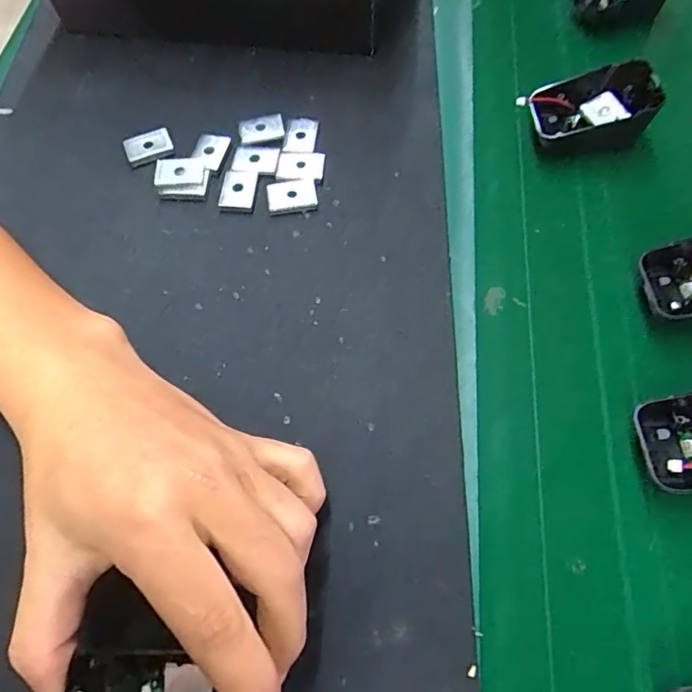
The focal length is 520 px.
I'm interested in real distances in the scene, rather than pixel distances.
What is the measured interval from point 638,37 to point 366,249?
12.26 inches

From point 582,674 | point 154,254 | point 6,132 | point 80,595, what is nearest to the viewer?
point 80,595

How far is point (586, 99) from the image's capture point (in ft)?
1.09

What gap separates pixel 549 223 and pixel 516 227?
0.02 m

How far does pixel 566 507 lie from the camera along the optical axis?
247 mm

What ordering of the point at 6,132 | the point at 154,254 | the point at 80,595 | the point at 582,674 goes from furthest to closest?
the point at 6,132 → the point at 154,254 → the point at 582,674 → the point at 80,595

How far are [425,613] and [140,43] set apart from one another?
420mm

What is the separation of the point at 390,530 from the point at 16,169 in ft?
1.07

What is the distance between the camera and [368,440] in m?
0.25

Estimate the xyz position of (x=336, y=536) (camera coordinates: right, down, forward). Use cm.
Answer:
(-0.4, 8.4, 22.9)

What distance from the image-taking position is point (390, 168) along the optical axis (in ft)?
1.07

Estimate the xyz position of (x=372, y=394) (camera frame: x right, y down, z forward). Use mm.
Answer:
(13, 24, 258)

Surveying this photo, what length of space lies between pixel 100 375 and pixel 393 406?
13.1cm

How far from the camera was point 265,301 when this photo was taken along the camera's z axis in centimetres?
28.3

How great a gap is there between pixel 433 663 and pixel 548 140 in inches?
11.74

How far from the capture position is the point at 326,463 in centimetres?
24.3

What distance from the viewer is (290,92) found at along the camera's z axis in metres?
0.37

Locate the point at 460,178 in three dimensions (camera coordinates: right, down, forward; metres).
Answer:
(0.069, -0.100, 0.311)

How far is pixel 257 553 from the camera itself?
0.588 feet

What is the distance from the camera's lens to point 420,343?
0.27 meters

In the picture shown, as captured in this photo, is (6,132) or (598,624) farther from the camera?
(6,132)

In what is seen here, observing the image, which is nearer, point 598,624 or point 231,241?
point 598,624

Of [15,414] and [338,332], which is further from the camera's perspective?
[338,332]
